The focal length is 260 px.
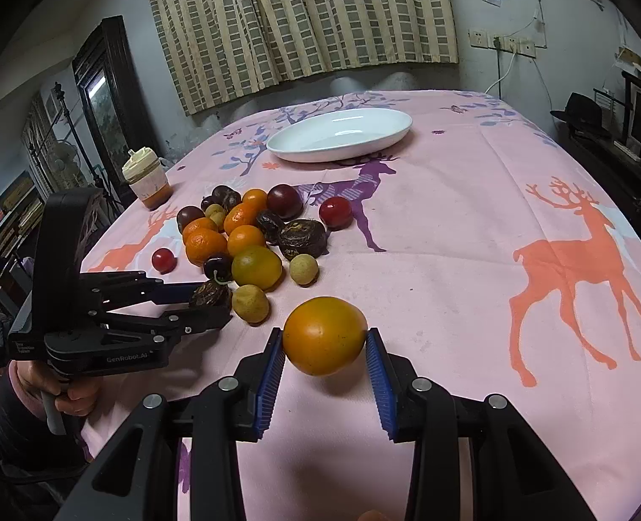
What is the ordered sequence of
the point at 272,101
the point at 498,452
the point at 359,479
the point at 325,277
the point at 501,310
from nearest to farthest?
the point at 498,452, the point at 359,479, the point at 501,310, the point at 325,277, the point at 272,101

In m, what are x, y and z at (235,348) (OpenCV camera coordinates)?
(-0.062, 0.064, 0.176)

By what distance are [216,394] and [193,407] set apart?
0.034 feet

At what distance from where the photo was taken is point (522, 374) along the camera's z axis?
0.355 ft

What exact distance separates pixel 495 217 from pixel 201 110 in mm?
1510

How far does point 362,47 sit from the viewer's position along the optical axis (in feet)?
2.670

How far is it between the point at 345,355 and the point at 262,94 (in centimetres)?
140.4

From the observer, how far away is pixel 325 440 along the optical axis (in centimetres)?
11.5

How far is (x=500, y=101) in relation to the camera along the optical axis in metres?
0.473

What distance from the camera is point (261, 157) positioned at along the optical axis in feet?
1.485

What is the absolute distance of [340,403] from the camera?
0.427 feet

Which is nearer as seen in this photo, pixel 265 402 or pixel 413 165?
pixel 265 402

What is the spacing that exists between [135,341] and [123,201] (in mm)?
2134

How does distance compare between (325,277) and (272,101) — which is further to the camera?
(272,101)

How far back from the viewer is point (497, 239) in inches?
7.40

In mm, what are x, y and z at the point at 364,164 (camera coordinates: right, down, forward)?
(61, -133, 341)

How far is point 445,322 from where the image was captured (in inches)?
5.94

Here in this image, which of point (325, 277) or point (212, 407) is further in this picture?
point (325, 277)

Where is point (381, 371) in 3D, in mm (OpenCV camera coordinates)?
(22, 41, 89)

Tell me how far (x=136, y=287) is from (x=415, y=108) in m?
0.635

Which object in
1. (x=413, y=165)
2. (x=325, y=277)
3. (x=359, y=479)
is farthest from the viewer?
(x=413, y=165)

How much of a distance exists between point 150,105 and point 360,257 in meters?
1.887

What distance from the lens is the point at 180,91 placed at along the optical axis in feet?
3.579
